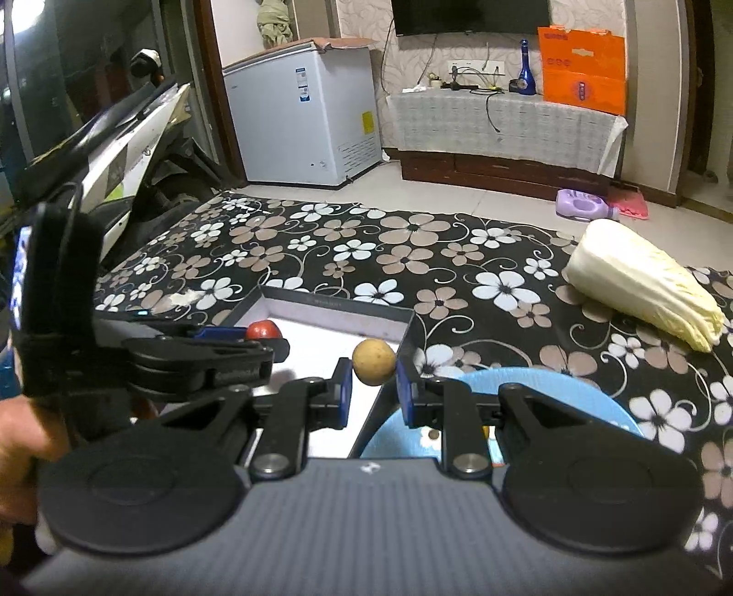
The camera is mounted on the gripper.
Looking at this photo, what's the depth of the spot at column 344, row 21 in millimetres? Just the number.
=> 1833
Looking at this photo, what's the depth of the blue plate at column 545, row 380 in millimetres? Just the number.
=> 223
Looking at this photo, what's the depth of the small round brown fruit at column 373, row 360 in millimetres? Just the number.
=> 144
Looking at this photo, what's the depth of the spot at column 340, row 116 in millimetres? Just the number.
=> 1770
